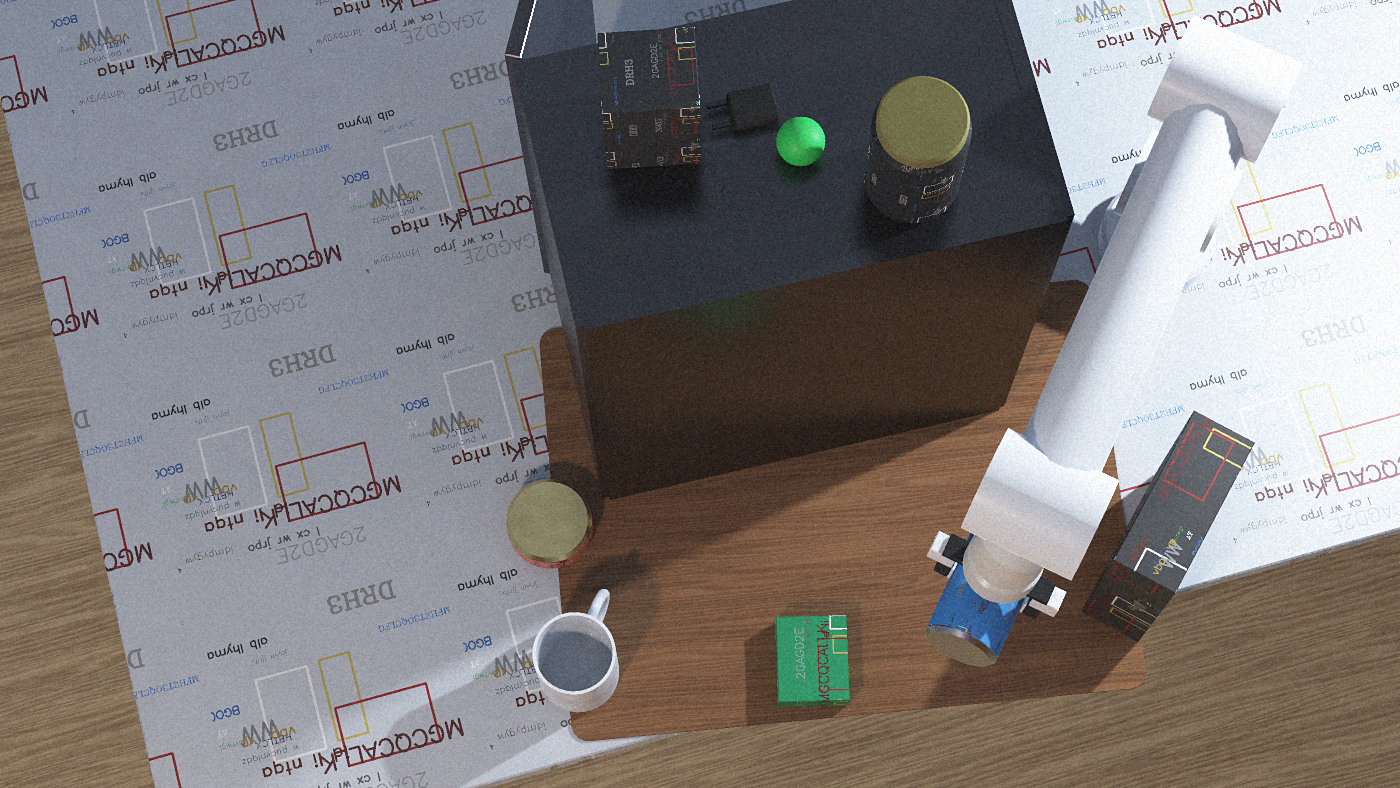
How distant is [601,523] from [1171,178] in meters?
0.781

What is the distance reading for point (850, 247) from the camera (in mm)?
2216

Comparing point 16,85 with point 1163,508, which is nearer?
point 1163,508

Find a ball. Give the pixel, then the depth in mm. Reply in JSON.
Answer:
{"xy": [800, 141], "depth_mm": 2201}

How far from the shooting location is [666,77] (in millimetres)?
2128

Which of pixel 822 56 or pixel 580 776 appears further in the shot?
pixel 580 776

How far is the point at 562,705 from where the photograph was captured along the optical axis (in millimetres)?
2652

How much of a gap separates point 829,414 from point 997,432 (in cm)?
22.0

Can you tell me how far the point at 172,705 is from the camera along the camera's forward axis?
8.793ft

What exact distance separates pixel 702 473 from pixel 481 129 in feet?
1.453

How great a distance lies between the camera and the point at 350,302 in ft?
9.175

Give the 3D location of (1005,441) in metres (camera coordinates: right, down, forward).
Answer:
(0.240, 0.037, 2.145)

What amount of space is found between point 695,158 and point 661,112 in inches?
4.17

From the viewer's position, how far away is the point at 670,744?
356.9 cm

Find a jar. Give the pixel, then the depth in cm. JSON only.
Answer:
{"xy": [917, 149], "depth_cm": 209.5}

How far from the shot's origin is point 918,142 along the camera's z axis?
82.55 inches

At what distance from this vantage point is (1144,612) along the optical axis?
2.583 meters

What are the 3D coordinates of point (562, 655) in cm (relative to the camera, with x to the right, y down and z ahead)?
(-13.5, 25.7, 268.6)

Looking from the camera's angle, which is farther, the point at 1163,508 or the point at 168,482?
the point at 168,482
